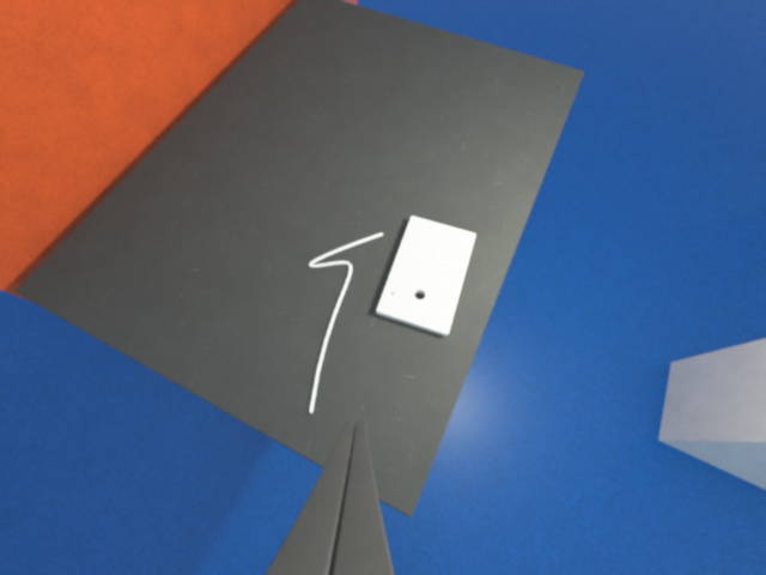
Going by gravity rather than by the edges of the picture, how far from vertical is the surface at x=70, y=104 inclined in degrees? 0 deg
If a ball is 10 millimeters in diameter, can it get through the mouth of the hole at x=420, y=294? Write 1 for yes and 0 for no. 1
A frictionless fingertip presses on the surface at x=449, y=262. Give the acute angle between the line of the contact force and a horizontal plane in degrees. 90 deg
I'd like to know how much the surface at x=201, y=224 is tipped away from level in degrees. 0 deg
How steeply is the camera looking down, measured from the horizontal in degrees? 67 deg
